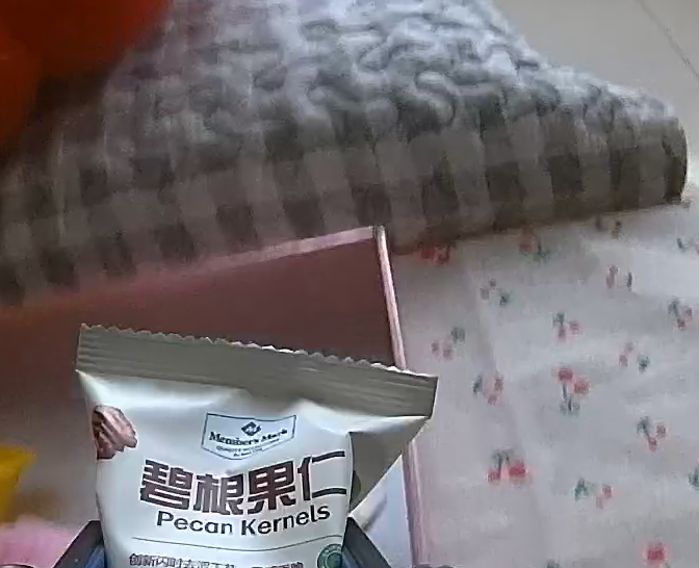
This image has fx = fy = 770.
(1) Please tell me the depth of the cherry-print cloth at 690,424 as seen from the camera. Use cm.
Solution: 25.8
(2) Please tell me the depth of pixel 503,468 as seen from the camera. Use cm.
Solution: 26.3
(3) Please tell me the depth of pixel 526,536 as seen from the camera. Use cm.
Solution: 24.3
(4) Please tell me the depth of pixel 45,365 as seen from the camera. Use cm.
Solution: 32.4
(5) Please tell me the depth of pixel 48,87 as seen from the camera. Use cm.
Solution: 39.5
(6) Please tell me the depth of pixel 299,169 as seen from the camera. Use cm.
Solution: 34.4
